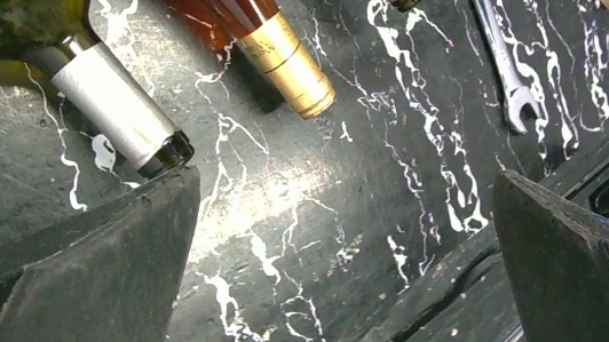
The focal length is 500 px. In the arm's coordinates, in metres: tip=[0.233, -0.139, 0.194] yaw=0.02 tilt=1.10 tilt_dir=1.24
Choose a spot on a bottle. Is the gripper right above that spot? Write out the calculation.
Bottle: pixel (1, 12)
Spot straight below the gripper: (180, 175)
Offset right in the picture ≈ -0.093 m
Offset up in the picture ≈ 0.066 m
Picture right, in the arm's axes = (cos(yaw), sin(yaw)) = (cos(0.02), sin(0.02)) = (1.000, 0.020)
Picture up, in the arm's axes = (-sin(yaw), cos(yaw)) = (-0.020, 1.000)
Move = offset right × picture right + offset up × picture up = -0.093 × (1.000, 0.020) + 0.066 × (-0.020, 1.000) = (-0.094, 0.064) m
Target = tip + move = (0.233, -0.139) + (-0.094, 0.064) = (0.139, -0.075) m
Distance to move = √((-0.094)² + 0.064²) = 0.114 m
Lined up (within 0.02 m)? 0.114 ≥ 0.02, so no
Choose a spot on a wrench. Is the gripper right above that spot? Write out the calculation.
Wrench: pixel (520, 109)
Spot straight below the gripper: (180, 175)
Offset right in the picture ≈ 0.303 m
Offset up in the picture ≈ 0.061 m
Picture right, in the arm's axes = (cos(yaw), sin(yaw)) = (cos(0.02), sin(0.02)) = (1.000, 0.020)
Picture up, in the arm's axes = (-sin(yaw), cos(yaw)) = (-0.020, 1.000)
Move = offset right × picture right + offset up × picture up = 0.303 × (1.000, 0.020) + 0.061 × (-0.020, 1.000) = (0.302, 0.067) m
Target = tip + move = (0.233, -0.139) + (0.302, 0.067) = (0.535, -0.072) m
Distance to move = √(0.302² + 0.067²) = 0.309 m
Lined up (within 0.02 m)? 0.309 ≥ 0.02, so no
